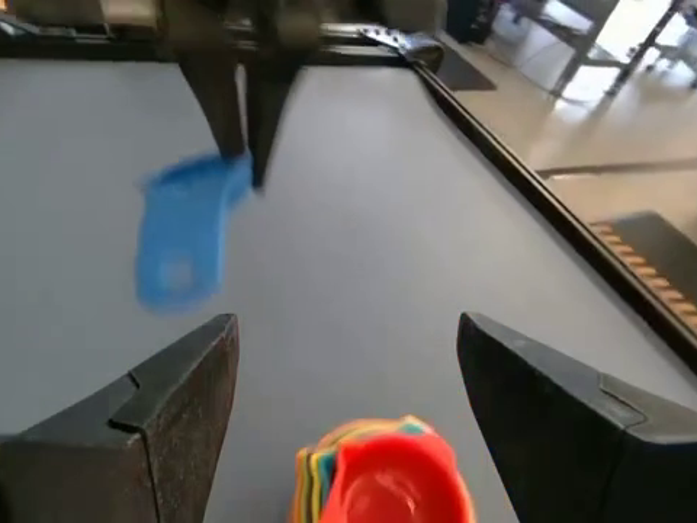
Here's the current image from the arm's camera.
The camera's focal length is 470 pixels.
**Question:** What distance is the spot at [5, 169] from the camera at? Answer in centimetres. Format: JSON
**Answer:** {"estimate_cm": 36.4}

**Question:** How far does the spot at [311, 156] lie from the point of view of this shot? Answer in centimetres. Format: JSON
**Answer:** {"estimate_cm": 48.7}

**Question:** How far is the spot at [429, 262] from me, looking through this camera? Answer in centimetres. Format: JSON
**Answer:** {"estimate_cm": 42.0}

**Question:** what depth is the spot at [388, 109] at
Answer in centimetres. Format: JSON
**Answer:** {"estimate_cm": 60.1}

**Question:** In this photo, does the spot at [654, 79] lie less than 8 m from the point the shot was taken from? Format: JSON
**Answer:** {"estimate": true}

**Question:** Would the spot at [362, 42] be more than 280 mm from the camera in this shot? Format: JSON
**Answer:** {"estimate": true}

